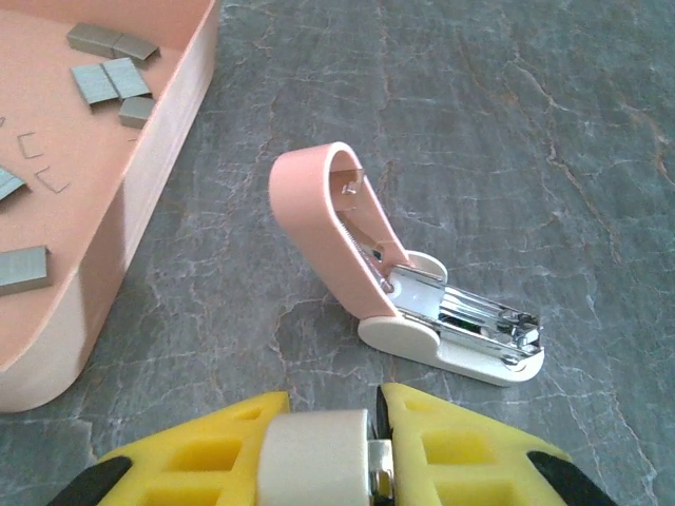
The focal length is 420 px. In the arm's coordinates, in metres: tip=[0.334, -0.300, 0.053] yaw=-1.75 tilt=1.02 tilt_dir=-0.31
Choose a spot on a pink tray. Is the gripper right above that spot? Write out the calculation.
Pink tray: pixel (111, 168)
Where the gripper would land: (315, 434)
Offset right in the picture ≈ -0.082 m
Offset up in the picture ≈ 0.094 m
Picture right, in the arm's axes = (cos(yaw), sin(yaw)) = (cos(-1.75), sin(-1.75)) = (-0.178, -0.984)
Picture up, in the arm's axes = (-sin(yaw), cos(yaw)) = (0.984, -0.178)
Move = offset right × picture right + offset up × picture up = -0.082 × (-0.178, -0.984) + 0.094 × (0.984, -0.178) = (0.107, 0.064) m
Goal = tip + move = (0.334, -0.300) + (0.107, 0.064) = (0.441, -0.236) m
Length of the move = √(0.107² + 0.064²) = 0.125 m
Lined up (within 0.02 m)? 0.125 ≥ 0.02, so no
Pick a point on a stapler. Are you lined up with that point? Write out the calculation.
Stapler: pixel (418, 318)
Where the gripper would land: (315, 434)
Offset right in the picture ≈ 0.028 m
Offset up in the picture ≈ 0.030 m
Picture right, in the arm's axes = (cos(yaw), sin(yaw)) = (cos(-1.75), sin(-1.75)) = (-0.178, -0.984)
Picture up, in the arm's axes = (-sin(yaw), cos(yaw)) = (0.984, -0.178)
Move = offset right × picture right + offset up × picture up = 0.028 × (-0.178, -0.984) + 0.030 × (0.984, -0.178) = (0.025, -0.033) m
Goal = tip + move = (0.334, -0.300) + (0.025, -0.033) = (0.359, -0.333) m
Length of the move = √(0.025² + (-0.033)²) = 0.041 m
Lined up (within 0.02 m)? 0.041 ≥ 0.02, so no
